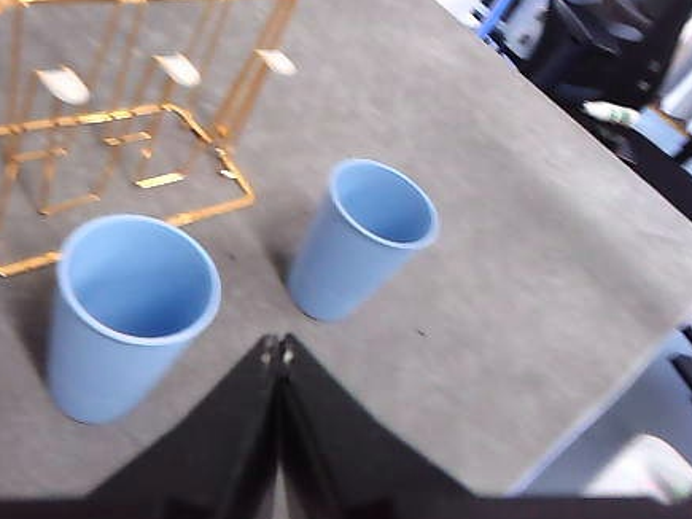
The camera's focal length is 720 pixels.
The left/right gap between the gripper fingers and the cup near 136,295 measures 3.3 in left.
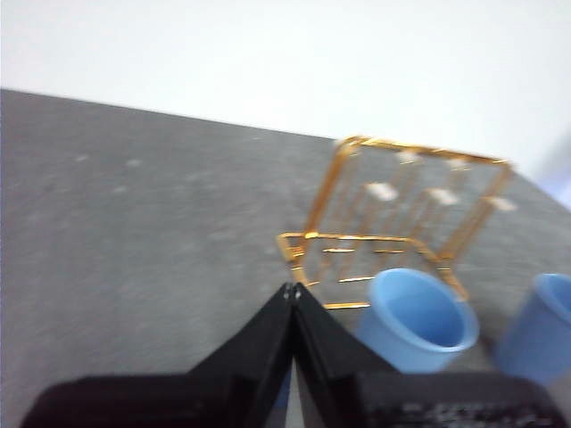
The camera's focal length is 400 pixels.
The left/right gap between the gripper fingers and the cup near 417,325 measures 4.4 in right.
